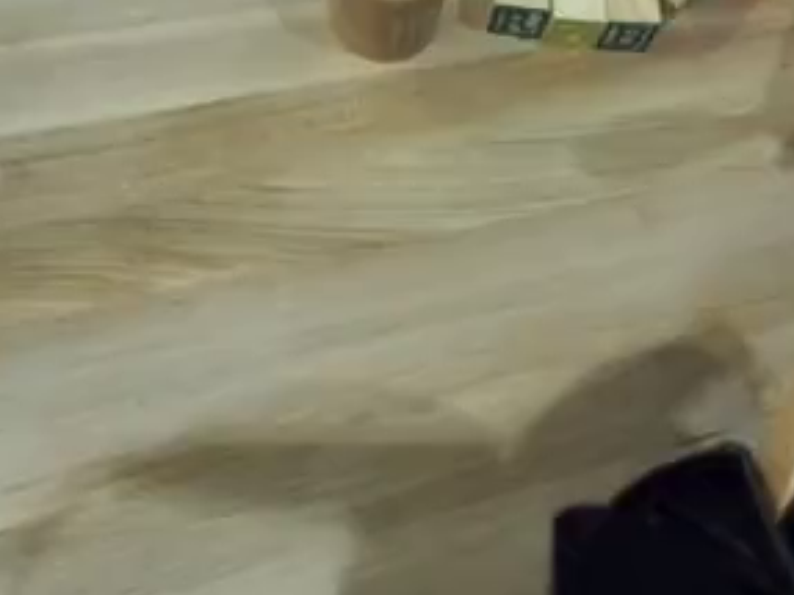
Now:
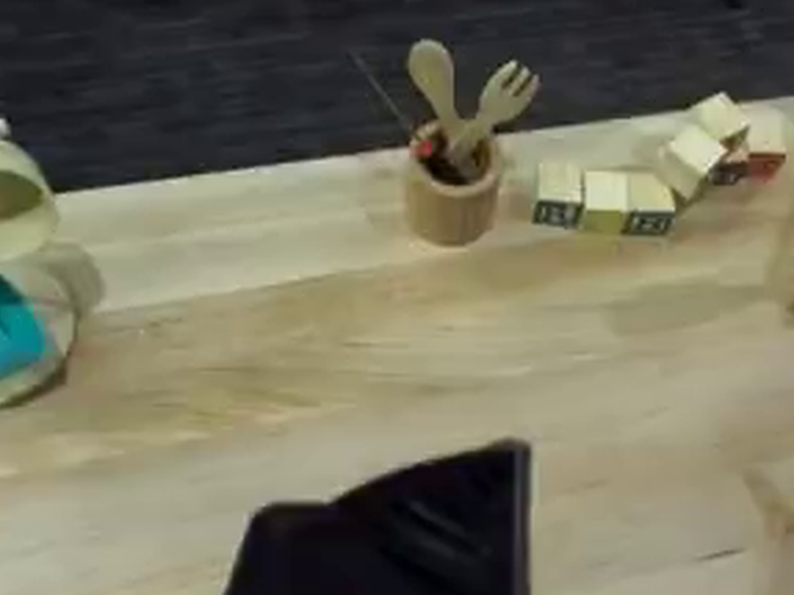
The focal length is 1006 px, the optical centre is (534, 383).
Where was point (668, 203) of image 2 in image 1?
[653, 12]
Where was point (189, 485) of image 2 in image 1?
[74, 368]
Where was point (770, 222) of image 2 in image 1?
[768, 34]
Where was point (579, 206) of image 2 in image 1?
[546, 13]
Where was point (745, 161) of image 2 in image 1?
out of view
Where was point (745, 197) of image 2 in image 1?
[741, 2]
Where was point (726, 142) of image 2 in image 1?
out of view
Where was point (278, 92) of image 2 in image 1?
out of view
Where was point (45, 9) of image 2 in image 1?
out of view
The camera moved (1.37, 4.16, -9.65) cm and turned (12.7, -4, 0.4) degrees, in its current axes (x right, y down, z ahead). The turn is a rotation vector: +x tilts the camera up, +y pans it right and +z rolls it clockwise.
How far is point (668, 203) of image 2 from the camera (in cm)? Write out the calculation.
Same point in image 1: (653, 12)
Lens distortion: small
With the camera's turn undone = (653, 12) rotated by (-12.7, 4, -0.4) degrees = (715, 246)
Disparity in x = 715 - 668 = 47 px
Pixels from centre = 715 - 534 = 181 px
Depth = (focal length * move right - pixels from centre * move ahead) / disparity = (1006 * 1.37 - 181 * (-9.65)) / 47 = (1378.22 - (-1746.65)) / 47 = 3124.87 / 47 = 66.5 cm
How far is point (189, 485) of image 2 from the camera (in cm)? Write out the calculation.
Same point in image 1: (74, 368)
Lens distortion: small
With the camera's turn undone = (74, 368) rotated by (-12.7, 4, -0.4) degrees = (148, 594)
Disparity in y = 594 - 485 = 109 px
Pixels from centre = 594 - 383 = 211 px
Depth = (focal length * move down - pixels from centre * move ahead) / disparity = (1006 * 4.16 - 211 * (-9.65)) / 109 = (4184.96 - (-2036.15)) / 109 = 6221.11 / 109 = 57.1 cm
